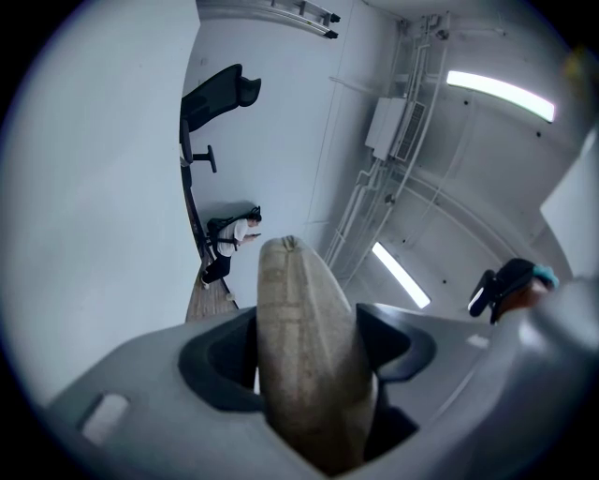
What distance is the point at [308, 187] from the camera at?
It's about 7.6 feet away.
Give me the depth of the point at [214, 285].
Close to 8.0 feet.
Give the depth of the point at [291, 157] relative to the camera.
It's roughly 6.2 feet from the lens.
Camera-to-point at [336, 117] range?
About 5.6 feet.
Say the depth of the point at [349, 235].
About 10.0 feet.
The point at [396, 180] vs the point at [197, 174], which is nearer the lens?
The nearer one is the point at [197, 174].
